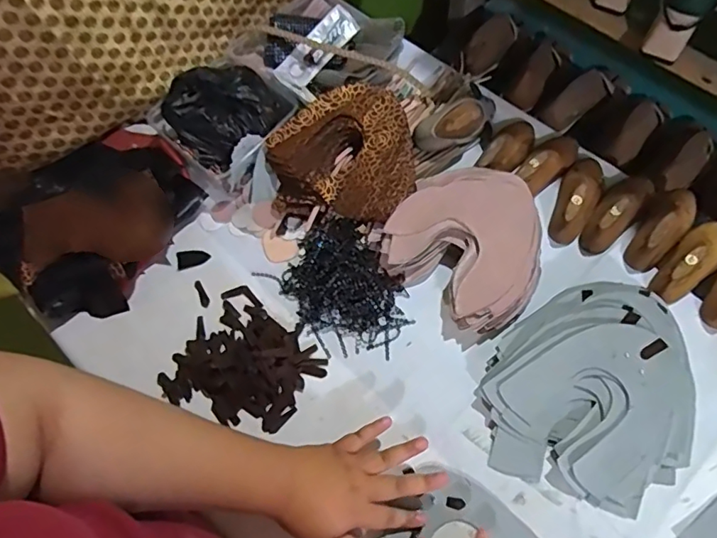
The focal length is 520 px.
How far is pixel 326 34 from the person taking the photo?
2.621 feet

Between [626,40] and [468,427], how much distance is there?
57.8 cm

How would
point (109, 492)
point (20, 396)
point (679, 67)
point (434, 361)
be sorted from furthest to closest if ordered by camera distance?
1. point (679, 67)
2. point (434, 361)
3. point (109, 492)
4. point (20, 396)

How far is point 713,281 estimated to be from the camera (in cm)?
65.0

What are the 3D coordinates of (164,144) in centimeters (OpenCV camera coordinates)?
(-27.4, -17.4, 74.2)

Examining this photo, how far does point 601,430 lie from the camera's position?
546 mm

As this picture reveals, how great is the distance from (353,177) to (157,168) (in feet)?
0.956

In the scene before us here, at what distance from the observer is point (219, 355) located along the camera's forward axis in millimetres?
620

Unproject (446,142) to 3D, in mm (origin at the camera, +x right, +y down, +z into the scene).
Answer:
(124, -178, 745)

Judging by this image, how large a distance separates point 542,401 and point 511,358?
5.6cm

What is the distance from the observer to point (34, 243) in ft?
2.271

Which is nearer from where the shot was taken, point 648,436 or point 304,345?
point 648,436

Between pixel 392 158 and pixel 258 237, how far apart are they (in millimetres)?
210

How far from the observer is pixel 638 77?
39.37 inches

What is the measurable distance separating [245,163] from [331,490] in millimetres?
428

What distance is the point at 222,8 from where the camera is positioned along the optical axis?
792 millimetres

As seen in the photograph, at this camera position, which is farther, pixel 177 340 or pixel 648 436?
pixel 177 340

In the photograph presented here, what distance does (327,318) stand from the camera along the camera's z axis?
649 millimetres

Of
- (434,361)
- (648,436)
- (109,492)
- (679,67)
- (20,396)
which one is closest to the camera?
(20,396)

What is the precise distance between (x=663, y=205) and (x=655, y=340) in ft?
0.709

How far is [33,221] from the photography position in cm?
69.9

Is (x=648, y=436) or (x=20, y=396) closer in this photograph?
(x=20, y=396)

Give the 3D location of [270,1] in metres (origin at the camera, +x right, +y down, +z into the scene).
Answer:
(-0.142, -0.430, 0.858)
